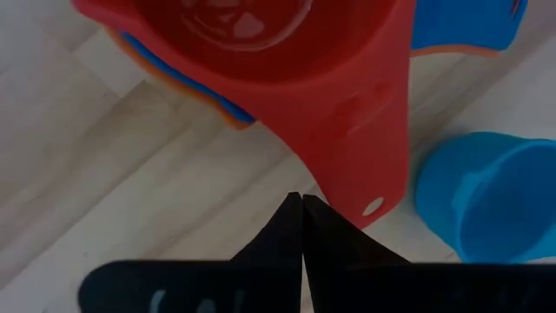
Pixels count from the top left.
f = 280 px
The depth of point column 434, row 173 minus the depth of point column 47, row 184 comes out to 2.5 cm.
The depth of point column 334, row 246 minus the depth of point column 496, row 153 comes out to -5.9 cm.
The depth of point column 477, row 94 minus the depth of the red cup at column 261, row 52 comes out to 4.5 cm.
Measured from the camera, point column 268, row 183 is 14.4 cm away.
